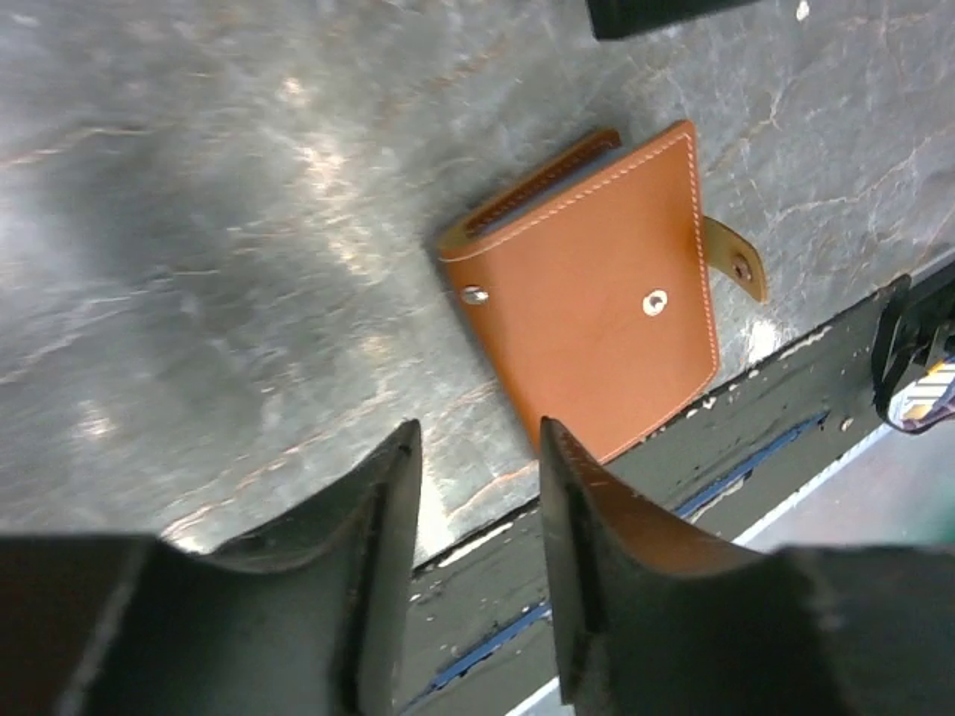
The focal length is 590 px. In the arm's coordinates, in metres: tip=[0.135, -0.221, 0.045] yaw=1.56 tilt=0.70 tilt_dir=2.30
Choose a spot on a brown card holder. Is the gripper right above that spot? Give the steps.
Brown card holder: at (585, 291)
Where the gripper would land: (411, 380)
Offset right in the image ≈ 0.053 m
Offset up in the image ≈ 0.024 m
Image right, in the arm's axes = (cos(yaw), sin(yaw)) = (cos(1.56), sin(1.56)) = (0.011, 1.000)
Image up, in the arm's axes = (-sin(yaw), cos(yaw)) = (-1.000, 0.011)
Move = offset right × image right + offset up × image up = 0.053 × (0.011, 1.000) + 0.024 × (-1.000, 0.011) = (-0.023, 0.053) m
Target = tip + move = (0.135, -0.221) + (-0.023, 0.053) = (0.112, -0.168) m
Length of the move = √((-0.023)² + 0.053²) = 0.058 m
Lined up (within 0.02 m)? 0.058 ≥ 0.02, so no
